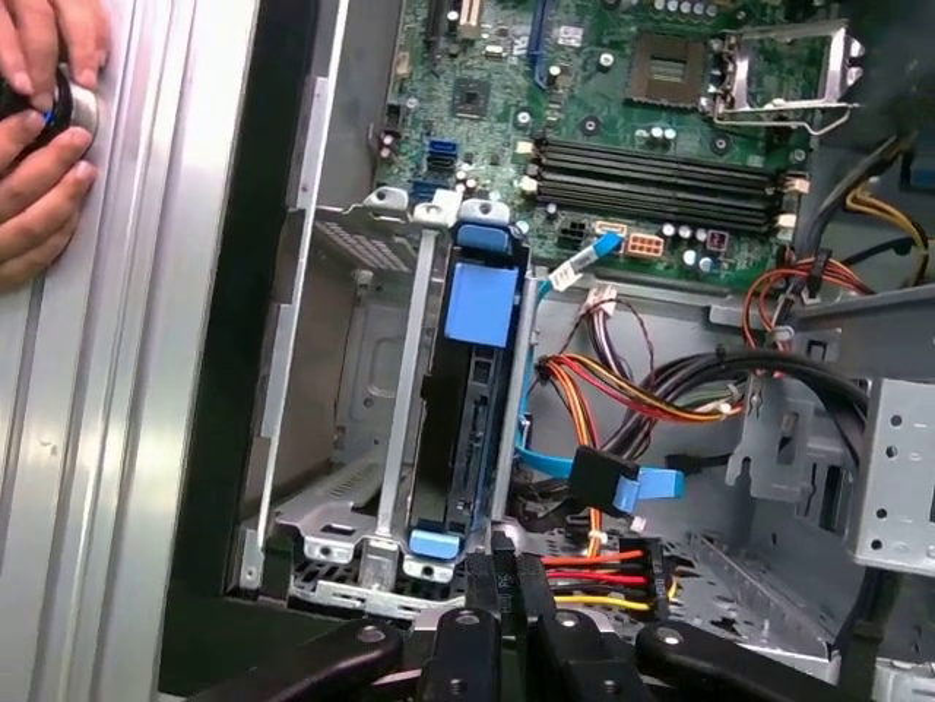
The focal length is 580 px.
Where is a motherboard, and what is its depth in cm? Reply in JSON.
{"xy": [563, 110], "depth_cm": 33.5}
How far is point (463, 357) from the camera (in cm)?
20.1
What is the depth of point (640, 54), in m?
0.331
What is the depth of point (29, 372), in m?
0.372
